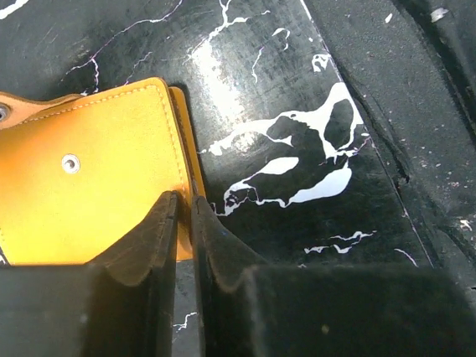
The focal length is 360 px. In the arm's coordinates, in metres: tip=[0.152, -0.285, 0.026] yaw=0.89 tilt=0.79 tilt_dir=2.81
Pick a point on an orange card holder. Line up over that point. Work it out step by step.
Orange card holder: at (81, 157)
Where the gripper would land: (193, 195)
Error right in the image ≈ -0.045 m
Error up in the image ≈ 0.016 m
Image right, in the arm's axes = (cos(yaw), sin(yaw)) = (cos(0.89), sin(0.89)) = (0.629, 0.777)
Image up, in the arm's axes = (-sin(yaw), cos(yaw)) = (-0.777, 0.629)
Move = error right · image right + error up · image up = -0.045 · (0.629, 0.777) + 0.016 · (-0.777, 0.629) = (-0.041, -0.025) m
Goal = tip + move = (0.152, -0.285) + (-0.041, -0.025) = (0.111, -0.310) m
Length of the move = √((-0.041)² + (-0.025)²) = 0.048 m
Already lined up (within 0.02 m)? 0.048 ≥ 0.02, so no
